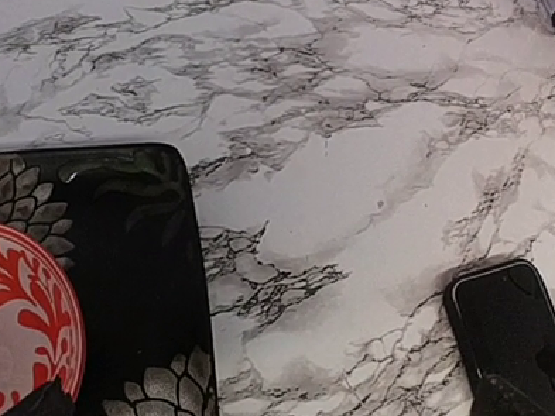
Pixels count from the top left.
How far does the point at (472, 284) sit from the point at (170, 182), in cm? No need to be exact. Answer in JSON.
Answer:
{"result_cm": 19}
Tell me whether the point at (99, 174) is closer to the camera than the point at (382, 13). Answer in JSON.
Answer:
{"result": true}
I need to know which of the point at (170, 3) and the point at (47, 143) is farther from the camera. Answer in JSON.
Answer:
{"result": "point at (170, 3)"}
